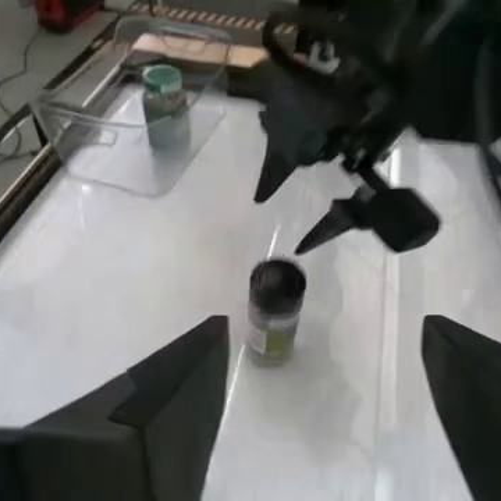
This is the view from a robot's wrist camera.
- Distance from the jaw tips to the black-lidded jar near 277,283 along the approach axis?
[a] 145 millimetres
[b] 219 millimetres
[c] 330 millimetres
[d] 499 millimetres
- b
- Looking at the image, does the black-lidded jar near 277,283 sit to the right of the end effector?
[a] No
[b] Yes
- a
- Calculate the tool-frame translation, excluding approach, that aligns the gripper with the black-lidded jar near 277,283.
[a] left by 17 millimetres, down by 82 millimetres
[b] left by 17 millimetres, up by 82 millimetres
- a
